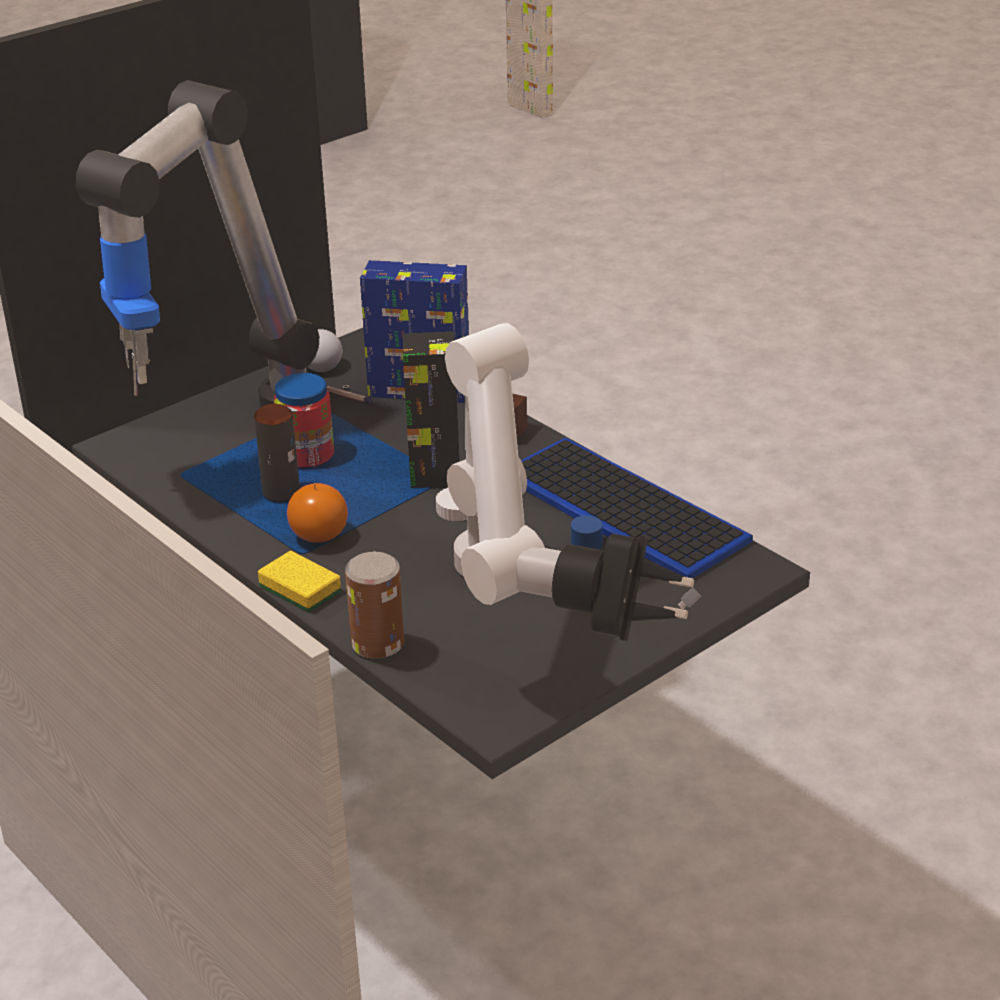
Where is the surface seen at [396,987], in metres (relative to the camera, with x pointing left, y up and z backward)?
(0.153, -0.718, -2.638)

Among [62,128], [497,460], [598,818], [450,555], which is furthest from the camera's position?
[598,818]

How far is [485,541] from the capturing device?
2084 mm

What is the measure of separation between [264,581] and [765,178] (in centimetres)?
311.8

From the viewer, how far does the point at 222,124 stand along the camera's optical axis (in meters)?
2.370

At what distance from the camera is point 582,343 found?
428.9 cm

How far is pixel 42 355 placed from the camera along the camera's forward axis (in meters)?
2.694

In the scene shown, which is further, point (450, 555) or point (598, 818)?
point (598, 818)

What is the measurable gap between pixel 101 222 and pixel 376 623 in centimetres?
63.7

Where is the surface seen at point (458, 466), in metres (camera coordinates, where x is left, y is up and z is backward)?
(0.053, 0.043, -2.279)

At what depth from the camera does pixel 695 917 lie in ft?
8.991

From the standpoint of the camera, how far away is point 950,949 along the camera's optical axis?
267.5cm

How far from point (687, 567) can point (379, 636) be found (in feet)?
1.401

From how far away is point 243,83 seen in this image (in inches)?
107.72

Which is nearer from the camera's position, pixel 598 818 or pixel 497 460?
pixel 497 460

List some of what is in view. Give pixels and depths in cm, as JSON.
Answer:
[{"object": "box", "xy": [407, 310], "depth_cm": 266.8}]

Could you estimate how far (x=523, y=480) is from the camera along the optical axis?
230.1 cm

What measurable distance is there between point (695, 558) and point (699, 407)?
1.705 meters
